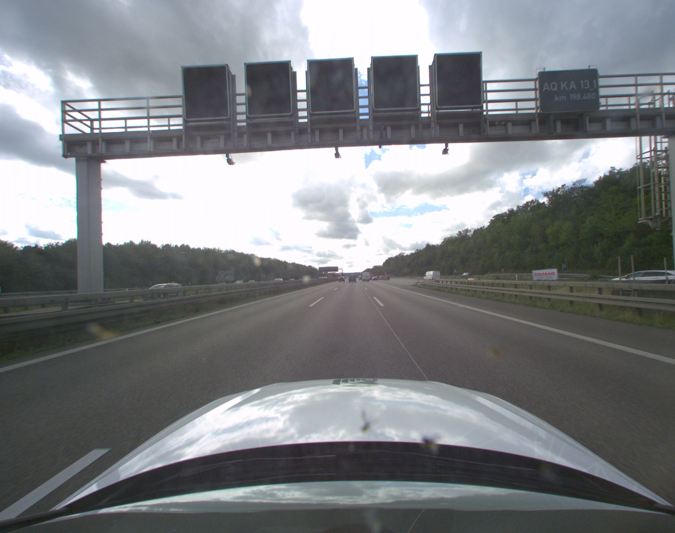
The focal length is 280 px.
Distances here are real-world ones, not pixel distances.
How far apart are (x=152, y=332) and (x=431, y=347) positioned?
7.77 meters

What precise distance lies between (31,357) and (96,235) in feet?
15.9

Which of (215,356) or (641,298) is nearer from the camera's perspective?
(215,356)

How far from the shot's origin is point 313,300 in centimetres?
1821

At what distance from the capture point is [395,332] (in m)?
7.27

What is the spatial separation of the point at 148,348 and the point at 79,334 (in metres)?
3.71

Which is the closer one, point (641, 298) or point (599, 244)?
point (641, 298)

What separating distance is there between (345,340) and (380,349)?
3.97ft

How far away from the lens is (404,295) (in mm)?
20712

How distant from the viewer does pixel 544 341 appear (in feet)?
19.3

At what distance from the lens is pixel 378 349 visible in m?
5.61

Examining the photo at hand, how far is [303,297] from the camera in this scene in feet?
68.1

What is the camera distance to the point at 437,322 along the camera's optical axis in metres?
8.79

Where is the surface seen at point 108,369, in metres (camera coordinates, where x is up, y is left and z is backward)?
(-1.76, 3.93, -4.92)

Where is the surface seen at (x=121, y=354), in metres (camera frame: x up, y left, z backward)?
(-1.79, 4.39, -5.83)

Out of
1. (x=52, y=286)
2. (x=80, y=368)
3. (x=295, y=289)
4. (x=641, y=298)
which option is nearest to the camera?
(x=80, y=368)

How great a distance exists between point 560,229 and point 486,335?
72.9m

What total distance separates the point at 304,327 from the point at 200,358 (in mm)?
3391

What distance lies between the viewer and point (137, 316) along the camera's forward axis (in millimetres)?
10050

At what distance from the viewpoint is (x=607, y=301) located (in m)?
8.90

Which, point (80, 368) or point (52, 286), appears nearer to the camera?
point (80, 368)

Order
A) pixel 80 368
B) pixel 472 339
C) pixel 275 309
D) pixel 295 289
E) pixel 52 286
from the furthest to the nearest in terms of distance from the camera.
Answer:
pixel 52 286
pixel 295 289
pixel 275 309
pixel 472 339
pixel 80 368

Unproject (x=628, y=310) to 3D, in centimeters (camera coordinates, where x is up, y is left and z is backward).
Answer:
(-152, -1019, -907)
